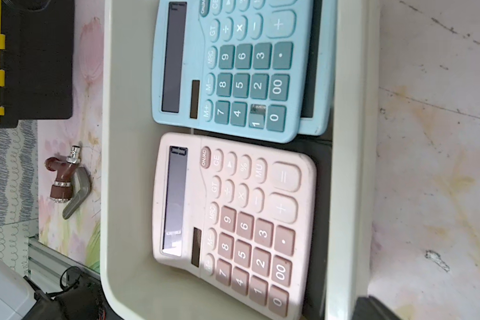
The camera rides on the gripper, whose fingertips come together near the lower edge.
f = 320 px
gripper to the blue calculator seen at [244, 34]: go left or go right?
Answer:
Right
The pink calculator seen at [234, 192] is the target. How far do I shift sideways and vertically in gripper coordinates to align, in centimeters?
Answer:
2.4 centimeters right, 6.8 centimeters down
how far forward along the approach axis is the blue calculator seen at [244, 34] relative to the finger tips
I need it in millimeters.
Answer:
About 201 millimeters
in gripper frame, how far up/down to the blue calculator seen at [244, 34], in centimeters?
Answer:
4.2 centimeters up
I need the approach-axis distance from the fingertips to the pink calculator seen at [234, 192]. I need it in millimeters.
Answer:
About 153 millimeters
